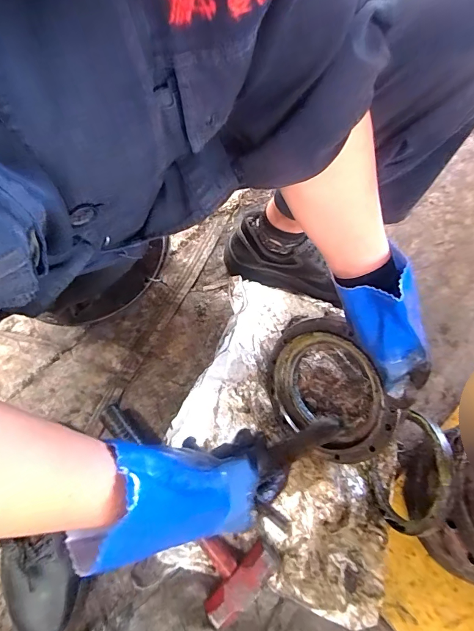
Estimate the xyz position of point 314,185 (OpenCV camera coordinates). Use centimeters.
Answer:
(6.8, -11.3, 33.0)

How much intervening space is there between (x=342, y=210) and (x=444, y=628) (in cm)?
56.5

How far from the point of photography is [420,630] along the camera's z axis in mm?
498

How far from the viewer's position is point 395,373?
43.0 cm

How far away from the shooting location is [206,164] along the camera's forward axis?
35.4cm

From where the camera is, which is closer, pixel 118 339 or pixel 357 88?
pixel 357 88

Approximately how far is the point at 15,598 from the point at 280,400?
1.399 feet

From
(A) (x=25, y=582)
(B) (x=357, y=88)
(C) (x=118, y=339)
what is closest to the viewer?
(B) (x=357, y=88)

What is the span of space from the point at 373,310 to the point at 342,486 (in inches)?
12.14

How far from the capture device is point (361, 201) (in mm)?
338

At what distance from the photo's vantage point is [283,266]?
63.5cm

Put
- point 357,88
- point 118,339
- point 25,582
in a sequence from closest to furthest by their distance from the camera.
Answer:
point 357,88 < point 25,582 < point 118,339

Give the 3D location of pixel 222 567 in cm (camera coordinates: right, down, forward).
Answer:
(-2.0, 33.7, 50.7)

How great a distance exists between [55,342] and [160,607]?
422 millimetres

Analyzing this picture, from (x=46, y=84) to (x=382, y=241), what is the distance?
0.30 meters

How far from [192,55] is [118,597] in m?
0.62

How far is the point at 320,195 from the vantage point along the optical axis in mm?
334

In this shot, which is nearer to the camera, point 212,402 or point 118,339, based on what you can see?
point 212,402

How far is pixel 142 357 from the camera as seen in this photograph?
2.079 feet

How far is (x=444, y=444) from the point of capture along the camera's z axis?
45.6 centimetres

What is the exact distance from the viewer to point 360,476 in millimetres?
567

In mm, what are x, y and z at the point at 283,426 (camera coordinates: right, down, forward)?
(72, 173, 589)

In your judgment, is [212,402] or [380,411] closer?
[380,411]
